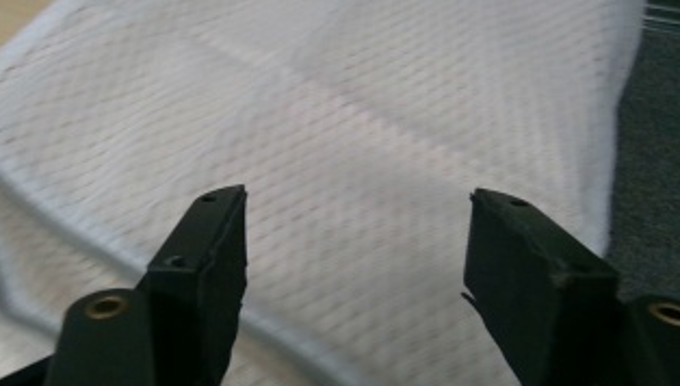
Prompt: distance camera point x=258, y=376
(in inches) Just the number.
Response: 6.0

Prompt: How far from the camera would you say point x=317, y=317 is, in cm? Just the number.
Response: 15.9

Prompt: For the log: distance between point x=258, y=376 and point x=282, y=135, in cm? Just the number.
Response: 9.5

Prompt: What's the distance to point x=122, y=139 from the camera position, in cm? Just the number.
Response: 20.0

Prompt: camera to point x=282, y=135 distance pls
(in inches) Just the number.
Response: 7.7

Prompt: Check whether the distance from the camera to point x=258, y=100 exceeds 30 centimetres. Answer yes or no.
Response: No

